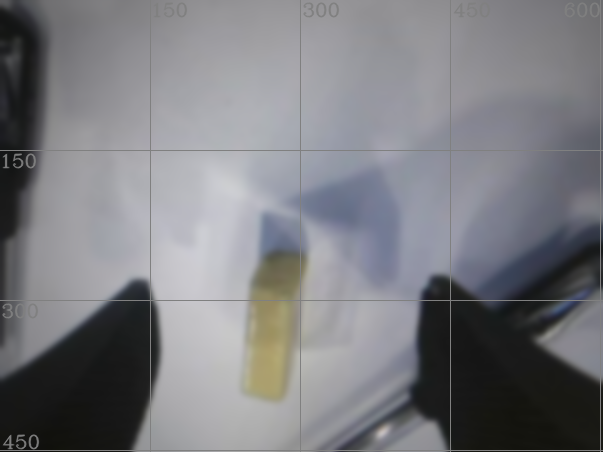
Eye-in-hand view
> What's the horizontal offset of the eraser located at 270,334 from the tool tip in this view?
left: 0.4 cm
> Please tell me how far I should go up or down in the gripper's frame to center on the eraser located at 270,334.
down: 1.2 cm
